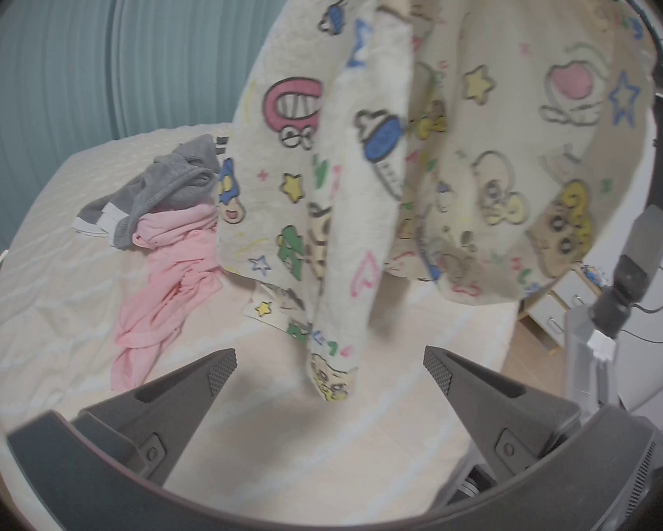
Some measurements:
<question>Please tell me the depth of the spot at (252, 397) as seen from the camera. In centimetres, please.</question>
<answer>Approximately 17.2 centimetres.</answer>
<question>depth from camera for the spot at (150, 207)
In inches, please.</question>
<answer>Approximately 7.9 inches.</answer>
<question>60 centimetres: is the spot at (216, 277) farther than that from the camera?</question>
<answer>No.</answer>
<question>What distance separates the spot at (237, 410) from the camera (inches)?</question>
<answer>Approximately 6.3 inches.</answer>
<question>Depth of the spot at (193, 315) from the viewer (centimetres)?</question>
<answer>Approximately 21.1 centimetres.</answer>
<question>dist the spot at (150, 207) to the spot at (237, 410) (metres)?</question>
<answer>Approximately 0.262 metres.</answer>
